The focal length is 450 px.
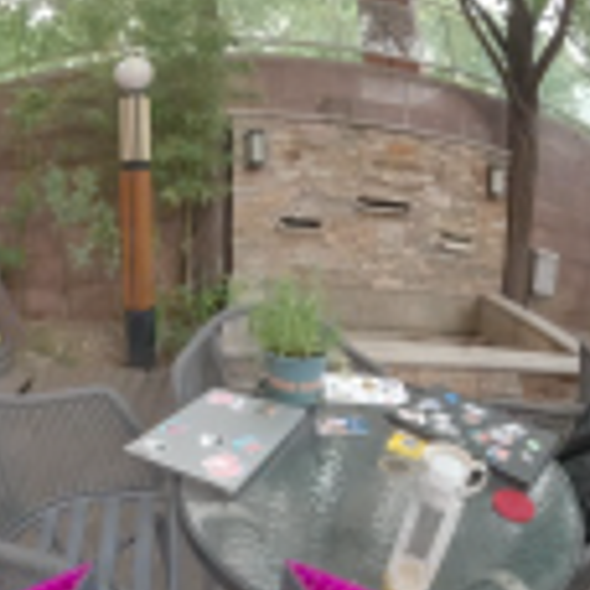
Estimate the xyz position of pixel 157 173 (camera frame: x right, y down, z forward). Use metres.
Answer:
(-0.905, -0.880, 2.990)

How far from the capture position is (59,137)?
3.11m

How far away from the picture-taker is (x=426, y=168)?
3.89m

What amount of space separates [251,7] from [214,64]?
3.044 ft

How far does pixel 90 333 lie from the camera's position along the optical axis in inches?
135.15

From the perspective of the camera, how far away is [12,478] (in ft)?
2.83

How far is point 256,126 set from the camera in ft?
11.90

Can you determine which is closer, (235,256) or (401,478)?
(401,478)

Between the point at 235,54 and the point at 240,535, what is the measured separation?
381.8 cm

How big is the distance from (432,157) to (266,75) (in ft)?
5.23

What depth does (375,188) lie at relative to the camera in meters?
3.87

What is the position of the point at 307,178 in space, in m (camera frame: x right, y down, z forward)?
(0.142, -0.997, 3.782)

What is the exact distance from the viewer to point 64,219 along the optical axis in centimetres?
253.2

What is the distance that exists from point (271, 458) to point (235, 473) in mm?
107

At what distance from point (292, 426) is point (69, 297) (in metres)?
3.36

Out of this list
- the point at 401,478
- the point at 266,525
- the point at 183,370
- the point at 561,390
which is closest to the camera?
the point at 266,525

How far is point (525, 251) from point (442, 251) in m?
0.92

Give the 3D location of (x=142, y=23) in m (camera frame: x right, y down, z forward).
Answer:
(-0.973, -2.141, 2.830)

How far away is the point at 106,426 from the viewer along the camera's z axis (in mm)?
988

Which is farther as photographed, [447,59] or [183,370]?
[447,59]

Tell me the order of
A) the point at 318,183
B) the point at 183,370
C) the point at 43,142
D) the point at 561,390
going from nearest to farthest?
the point at 183,370 < the point at 561,390 < the point at 43,142 < the point at 318,183

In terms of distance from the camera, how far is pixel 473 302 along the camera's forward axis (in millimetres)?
4218
